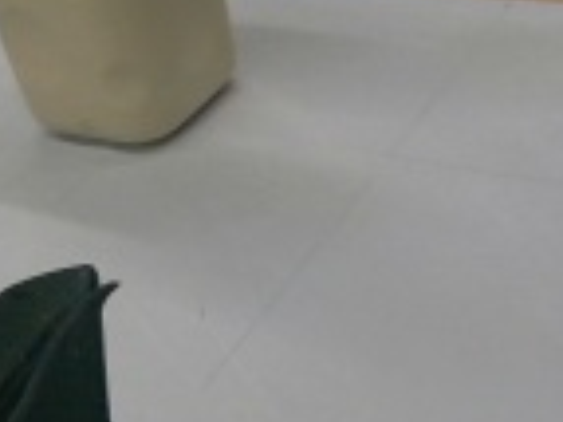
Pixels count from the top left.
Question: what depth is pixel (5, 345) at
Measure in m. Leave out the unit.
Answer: 0.082

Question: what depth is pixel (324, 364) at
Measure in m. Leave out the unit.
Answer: 0.259

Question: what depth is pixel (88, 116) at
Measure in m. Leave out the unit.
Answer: 0.376

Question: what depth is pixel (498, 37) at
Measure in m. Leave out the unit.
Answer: 0.415

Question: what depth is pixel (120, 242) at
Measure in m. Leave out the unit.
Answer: 0.329

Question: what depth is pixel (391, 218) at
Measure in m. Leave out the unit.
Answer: 0.314

